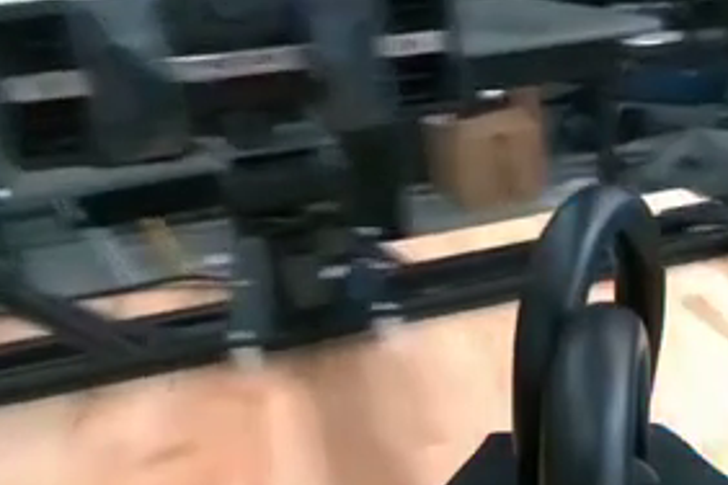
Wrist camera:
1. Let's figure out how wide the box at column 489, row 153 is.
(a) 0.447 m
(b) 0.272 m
a
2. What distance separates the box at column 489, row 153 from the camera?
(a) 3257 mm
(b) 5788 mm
a
